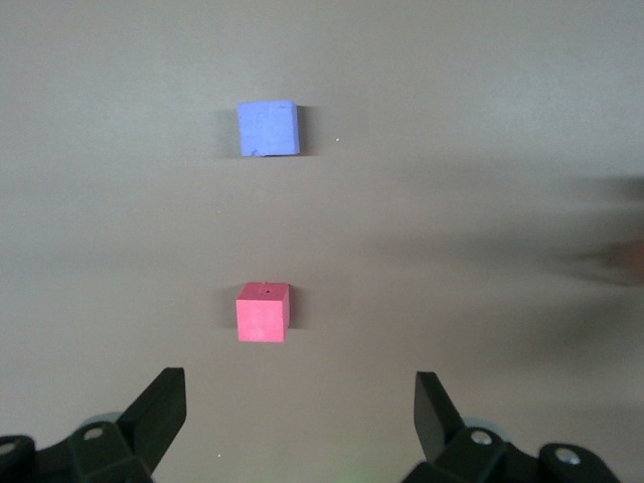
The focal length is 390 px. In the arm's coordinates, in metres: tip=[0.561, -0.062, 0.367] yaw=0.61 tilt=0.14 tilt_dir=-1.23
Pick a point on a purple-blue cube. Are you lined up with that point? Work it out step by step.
Purple-blue cube: pixel (269, 133)
Spot straight below the gripper: (327, 230)
Error right in the picture ≈ -0.062 m
Error up in the picture ≈ 0.124 m
Picture right, in the arm's axes = (cos(yaw), sin(yaw)) = (cos(0.61), sin(0.61)) = (0.820, 0.573)
Picture up, in the arm's axes = (-sin(yaw), cos(yaw)) = (-0.573, 0.820)
Move = error right × picture right + error up × picture up = -0.062 × (0.820, 0.573) + 0.124 × (-0.573, 0.820) = (-0.122, 0.066) m
Goal = tip + move = (0.561, -0.062) + (-0.122, 0.066) = (0.439, 0.004) m
Length of the move = √((-0.122)² + 0.066²) = 0.139 m
Lined up (within 0.02 m)? 0.139 ≥ 0.02, so no
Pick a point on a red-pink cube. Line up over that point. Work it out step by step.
Red-pink cube: pixel (263, 302)
Spot straight below the gripper: (327, 230)
Error right in the picture ≈ -0.083 m
Error up in the picture ≈ -0.082 m
Picture right, in the arm's axes = (cos(yaw), sin(yaw)) = (cos(0.61), sin(0.61)) = (0.820, 0.573)
Picture up, in the arm's axes = (-sin(yaw), cos(yaw)) = (-0.573, 0.820)
Move = error right × picture right + error up × picture up = -0.083 × (0.820, 0.573) + (-0.082) × (-0.573, 0.820) = (-0.021, -0.115) m
Goal = tip + move = (0.561, -0.062) + (-0.021, -0.115) = (0.540, -0.177) m
Length of the move = √((-0.021)² + (-0.115)²) = 0.117 m
Lined up already (within 0.02 m)? 0.117 ≥ 0.02, so no
